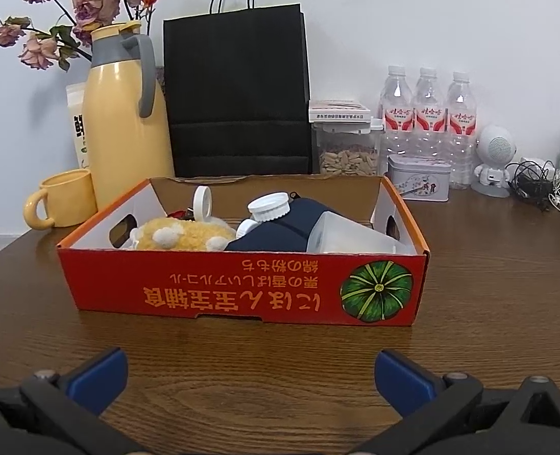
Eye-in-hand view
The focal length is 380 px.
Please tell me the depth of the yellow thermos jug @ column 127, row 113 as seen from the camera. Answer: 19.9 inches
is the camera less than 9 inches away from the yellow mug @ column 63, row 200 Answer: nope
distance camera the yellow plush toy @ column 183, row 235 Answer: 13.4 inches
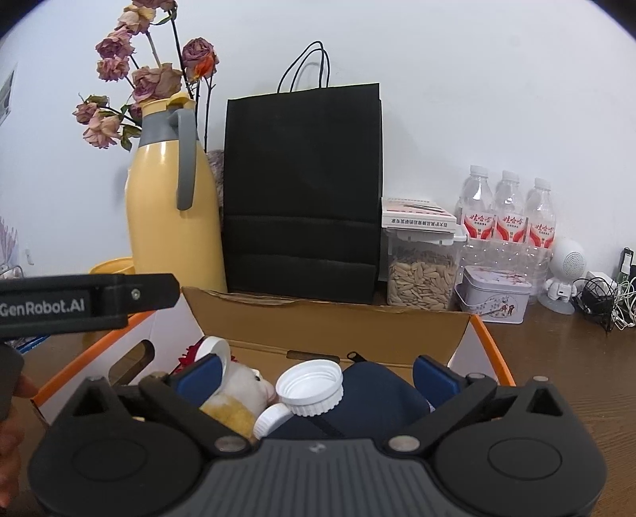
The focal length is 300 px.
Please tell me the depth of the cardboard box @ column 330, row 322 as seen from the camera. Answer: 11.5 inches
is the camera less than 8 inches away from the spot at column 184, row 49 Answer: nope
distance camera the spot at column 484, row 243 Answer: 16.6 inches
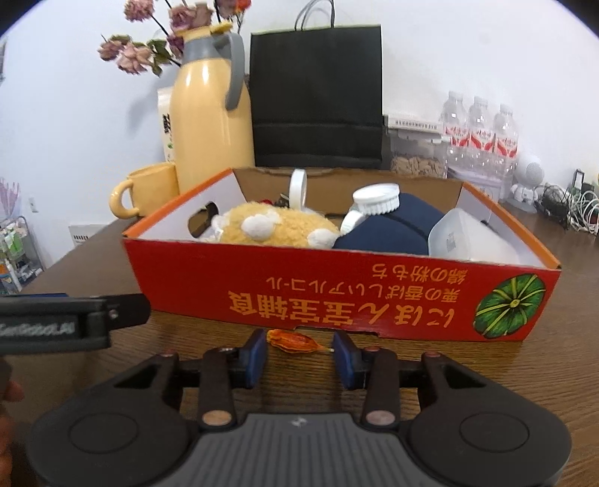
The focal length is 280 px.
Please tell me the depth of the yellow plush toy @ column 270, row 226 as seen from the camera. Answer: 7.7 inches
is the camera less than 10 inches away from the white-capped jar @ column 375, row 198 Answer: yep
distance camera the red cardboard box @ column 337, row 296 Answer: 6.6 inches
